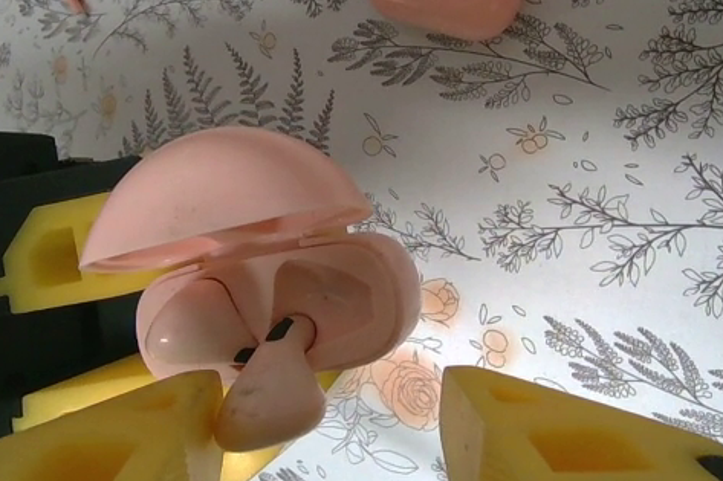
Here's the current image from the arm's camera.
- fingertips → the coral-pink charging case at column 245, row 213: 3.5 cm
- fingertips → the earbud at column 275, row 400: 1.1 cm
